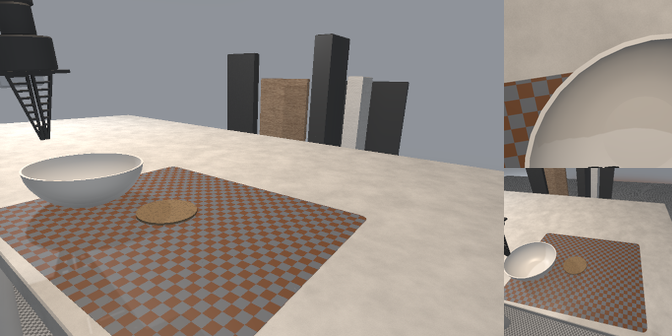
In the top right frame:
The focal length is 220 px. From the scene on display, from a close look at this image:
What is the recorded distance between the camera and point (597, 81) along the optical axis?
176 millimetres

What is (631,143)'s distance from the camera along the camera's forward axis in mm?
211

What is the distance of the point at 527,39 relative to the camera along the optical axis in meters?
0.191

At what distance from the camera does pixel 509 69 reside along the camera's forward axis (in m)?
0.197

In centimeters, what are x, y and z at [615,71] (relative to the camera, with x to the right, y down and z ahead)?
(2.3, -1.0, 17.6)

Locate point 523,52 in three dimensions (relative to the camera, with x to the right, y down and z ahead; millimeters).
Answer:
(-56, -28, 194)

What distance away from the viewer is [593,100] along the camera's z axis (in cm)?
19.0

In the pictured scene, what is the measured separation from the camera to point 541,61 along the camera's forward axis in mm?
196

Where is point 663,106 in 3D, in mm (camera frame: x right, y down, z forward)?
(72, 22, 203)

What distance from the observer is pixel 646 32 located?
0.192 metres

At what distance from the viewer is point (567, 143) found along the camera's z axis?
19.0 centimetres

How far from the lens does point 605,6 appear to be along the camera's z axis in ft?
0.611
